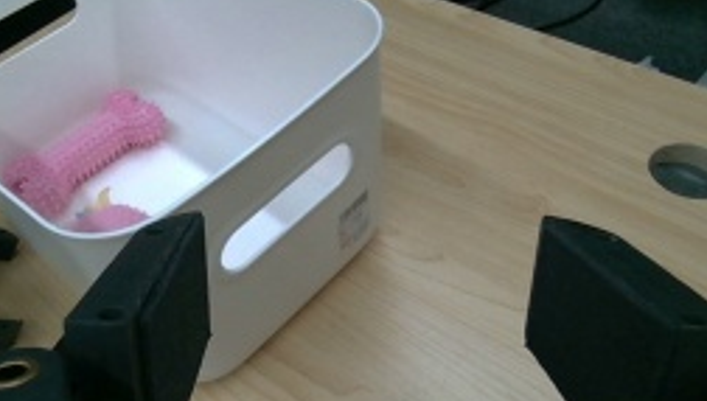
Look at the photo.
Prompt: Report the depth value at the surface at (x=439, y=32). In cm, please. Leave out the unit.
Response: 53.0

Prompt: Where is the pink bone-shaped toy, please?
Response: It is inside the white plastic bin.

Prompt: how far is it the surface at (x=439, y=32) to the pink bone-shaped toy at pixel (x=82, y=155)
In cm, please. Leave out the unit.
Response: 30.4

Prompt: Tell me how far into the scene the pink bone-shaped toy at pixel (x=82, y=155) sits, measured from the camera. In cm, please. Leave out the unit.
Response: 42.0

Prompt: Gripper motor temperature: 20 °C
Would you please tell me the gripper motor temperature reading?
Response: 20 °C

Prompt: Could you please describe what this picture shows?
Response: A white plastic bin holding a pink bone-shaped toy and another pink object sits on a light wood-grain table, with two black gripper fingers in the foreground.

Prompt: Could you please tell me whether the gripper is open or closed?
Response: The gripper is open.

